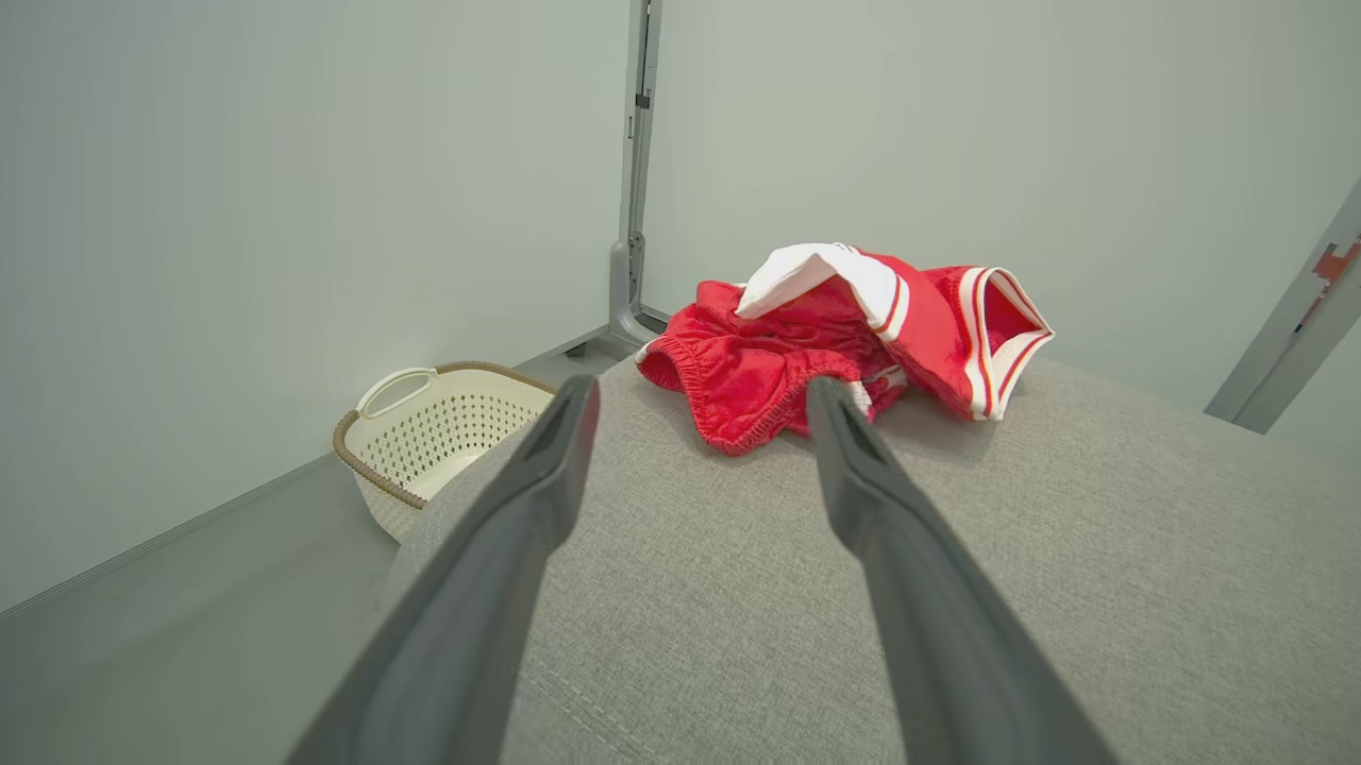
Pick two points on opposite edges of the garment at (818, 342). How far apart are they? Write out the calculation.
Real size ≈ 30.4 cm
Edges: (639, 366), (1039, 313)
Size in the image = √((1039 - 639)² + (366 - 313)²) = 403 px
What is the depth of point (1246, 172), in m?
0.555
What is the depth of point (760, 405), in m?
0.315
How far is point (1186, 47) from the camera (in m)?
0.546
